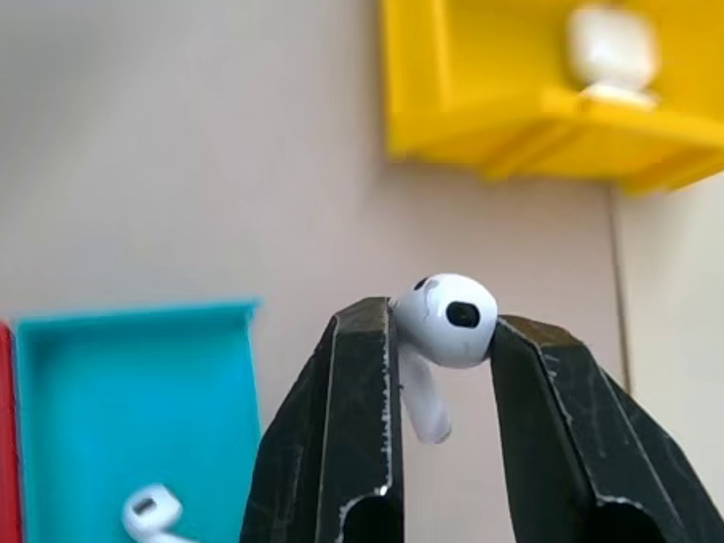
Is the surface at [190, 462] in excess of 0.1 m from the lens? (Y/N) Y
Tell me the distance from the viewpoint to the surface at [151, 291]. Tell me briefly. 0.227 m, roughly.
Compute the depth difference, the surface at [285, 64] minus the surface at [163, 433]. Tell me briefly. Around 0.057 m deeper.
